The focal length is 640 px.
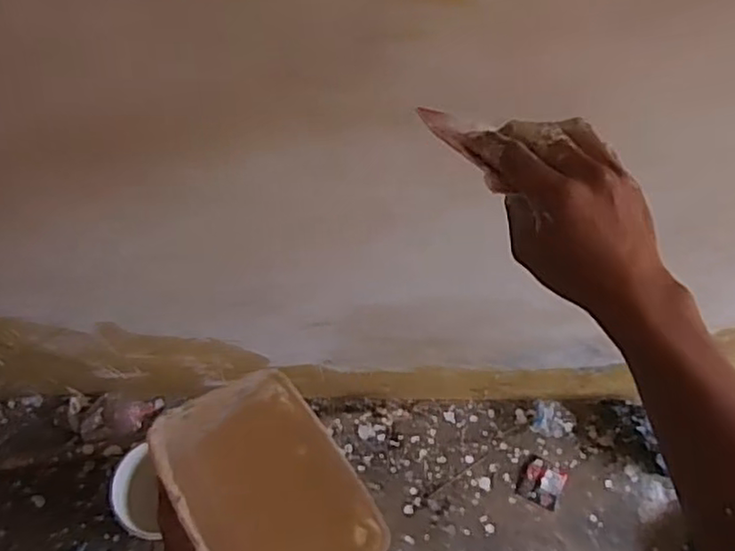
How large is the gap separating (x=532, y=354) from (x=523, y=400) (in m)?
0.327

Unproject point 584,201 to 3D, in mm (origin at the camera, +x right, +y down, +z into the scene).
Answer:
(125, -43, 376)

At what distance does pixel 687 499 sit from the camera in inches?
15.55

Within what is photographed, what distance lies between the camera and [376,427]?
1386mm

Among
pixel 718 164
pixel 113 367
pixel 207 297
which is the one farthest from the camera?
pixel 113 367

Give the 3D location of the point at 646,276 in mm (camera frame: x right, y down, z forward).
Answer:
(167, 1, 390)

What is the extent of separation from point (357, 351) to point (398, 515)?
0.416m

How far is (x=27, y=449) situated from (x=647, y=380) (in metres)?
1.287

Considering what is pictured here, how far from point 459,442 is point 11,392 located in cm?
94.8

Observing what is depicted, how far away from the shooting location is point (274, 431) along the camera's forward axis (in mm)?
519

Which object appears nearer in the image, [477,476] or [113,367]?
[113,367]

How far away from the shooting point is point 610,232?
1.249ft

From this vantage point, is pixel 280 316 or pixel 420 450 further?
pixel 420 450

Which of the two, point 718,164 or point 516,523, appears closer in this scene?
point 718,164

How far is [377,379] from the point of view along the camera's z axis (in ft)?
4.312

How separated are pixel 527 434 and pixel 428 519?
0.282 m

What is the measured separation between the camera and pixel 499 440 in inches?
55.22

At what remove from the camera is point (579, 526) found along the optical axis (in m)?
1.340

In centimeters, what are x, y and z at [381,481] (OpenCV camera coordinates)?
(2.9, 43.1, 134.9)

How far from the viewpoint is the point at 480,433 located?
140.9cm

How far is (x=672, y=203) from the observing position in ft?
2.270

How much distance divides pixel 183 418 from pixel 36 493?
3.262 ft

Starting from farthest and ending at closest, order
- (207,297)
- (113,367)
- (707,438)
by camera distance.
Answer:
(113,367) > (207,297) > (707,438)
